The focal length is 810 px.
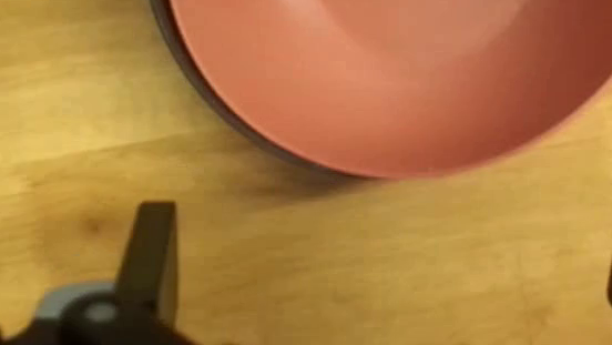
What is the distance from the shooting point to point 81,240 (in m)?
0.340

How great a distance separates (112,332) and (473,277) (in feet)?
0.916

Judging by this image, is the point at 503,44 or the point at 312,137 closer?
the point at 312,137

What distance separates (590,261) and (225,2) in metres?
0.204

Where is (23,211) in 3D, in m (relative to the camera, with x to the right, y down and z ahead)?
(-0.119, 0.016, 0.335)

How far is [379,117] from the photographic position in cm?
31.0

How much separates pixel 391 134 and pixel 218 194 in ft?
0.282

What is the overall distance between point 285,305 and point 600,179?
152mm

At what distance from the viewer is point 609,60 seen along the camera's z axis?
287mm

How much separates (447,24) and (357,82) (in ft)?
0.146

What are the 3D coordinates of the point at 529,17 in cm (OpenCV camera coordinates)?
(8.6, -6.0, 32.0)

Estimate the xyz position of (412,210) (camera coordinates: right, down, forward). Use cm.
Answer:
(4.6, 1.6, 36.3)

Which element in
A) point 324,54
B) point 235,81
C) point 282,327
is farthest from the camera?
point 282,327

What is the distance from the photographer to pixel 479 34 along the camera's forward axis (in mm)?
326

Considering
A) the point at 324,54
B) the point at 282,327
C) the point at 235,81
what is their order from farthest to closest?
the point at 282,327 > the point at 324,54 > the point at 235,81

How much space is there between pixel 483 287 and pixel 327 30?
0.448 feet

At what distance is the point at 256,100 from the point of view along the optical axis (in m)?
0.288

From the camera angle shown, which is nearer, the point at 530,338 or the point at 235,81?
the point at 235,81

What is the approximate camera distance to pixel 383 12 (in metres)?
0.327

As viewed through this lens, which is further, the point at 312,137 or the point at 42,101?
the point at 42,101

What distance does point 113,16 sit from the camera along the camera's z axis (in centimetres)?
33.7

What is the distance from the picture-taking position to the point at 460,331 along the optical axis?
368mm

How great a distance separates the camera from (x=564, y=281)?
1.231ft
